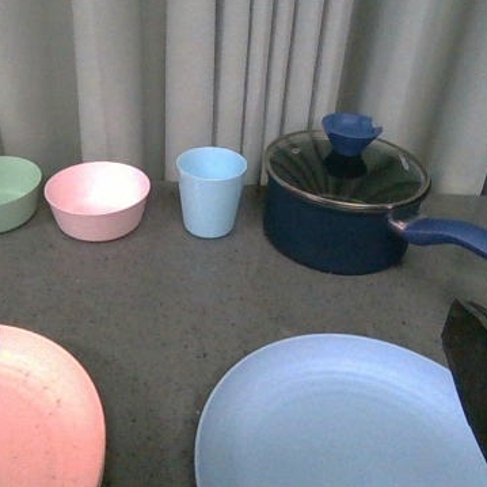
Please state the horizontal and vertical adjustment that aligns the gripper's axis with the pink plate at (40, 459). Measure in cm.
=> Left 9.5 cm and down 25.9 cm.
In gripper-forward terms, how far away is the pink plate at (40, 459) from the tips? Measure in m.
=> 0.142 m.
